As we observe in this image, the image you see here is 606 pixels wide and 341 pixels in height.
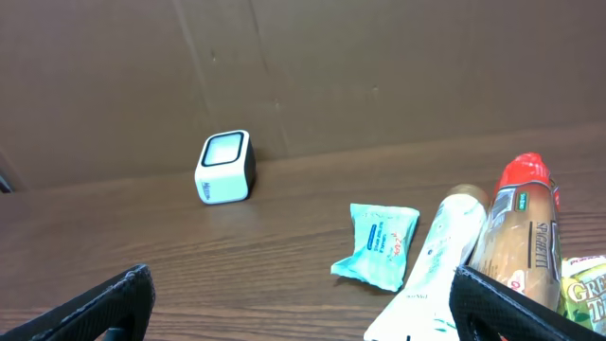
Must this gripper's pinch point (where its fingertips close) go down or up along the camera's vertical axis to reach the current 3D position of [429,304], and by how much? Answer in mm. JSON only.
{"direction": "down", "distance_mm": 68}

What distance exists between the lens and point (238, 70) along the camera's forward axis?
0.598m

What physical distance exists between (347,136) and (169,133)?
39.4 cm

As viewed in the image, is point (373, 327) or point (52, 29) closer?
point (373, 327)

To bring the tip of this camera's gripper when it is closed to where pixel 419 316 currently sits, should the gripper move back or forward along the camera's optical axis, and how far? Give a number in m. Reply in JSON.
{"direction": "forward", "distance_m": 0.135}

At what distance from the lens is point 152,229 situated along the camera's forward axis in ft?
1.647

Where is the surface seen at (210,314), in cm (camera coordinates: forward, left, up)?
(32.1, 9.4, -15.3)

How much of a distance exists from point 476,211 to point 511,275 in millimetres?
93

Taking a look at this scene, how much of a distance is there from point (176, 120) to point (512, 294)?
692 mm

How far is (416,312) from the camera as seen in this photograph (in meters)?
0.235

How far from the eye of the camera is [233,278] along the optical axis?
364 millimetres

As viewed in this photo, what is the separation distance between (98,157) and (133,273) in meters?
0.810

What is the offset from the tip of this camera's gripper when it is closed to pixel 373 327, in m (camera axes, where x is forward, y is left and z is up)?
(0.158, -0.061, -0.096)

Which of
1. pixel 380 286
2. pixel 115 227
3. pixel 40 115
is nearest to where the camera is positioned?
pixel 380 286

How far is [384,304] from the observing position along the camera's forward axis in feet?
0.952

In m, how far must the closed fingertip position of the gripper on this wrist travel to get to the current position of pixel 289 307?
0.240

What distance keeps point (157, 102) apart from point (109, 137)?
173 mm

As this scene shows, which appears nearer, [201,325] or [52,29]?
[201,325]

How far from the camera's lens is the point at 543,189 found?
296 millimetres

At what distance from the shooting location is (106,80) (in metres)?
0.655

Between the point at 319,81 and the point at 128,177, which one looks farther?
the point at 128,177

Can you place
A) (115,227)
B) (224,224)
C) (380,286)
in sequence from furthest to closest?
1. (115,227)
2. (224,224)
3. (380,286)

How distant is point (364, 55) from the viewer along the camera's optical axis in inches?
21.50

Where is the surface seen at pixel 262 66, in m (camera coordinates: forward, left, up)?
(0.586, 0.071, 0.196)

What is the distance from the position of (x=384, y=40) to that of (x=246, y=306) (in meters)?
0.468

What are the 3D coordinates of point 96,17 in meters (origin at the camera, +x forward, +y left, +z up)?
(0.597, 0.400, 0.298)

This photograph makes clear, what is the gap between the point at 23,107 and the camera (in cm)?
72.8
